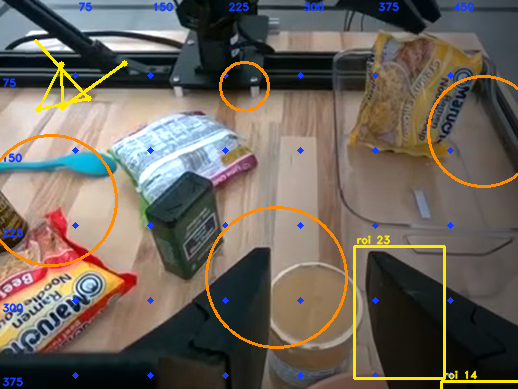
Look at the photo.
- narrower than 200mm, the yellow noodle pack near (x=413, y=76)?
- yes
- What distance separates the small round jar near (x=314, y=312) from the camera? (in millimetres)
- It's about 252mm away.
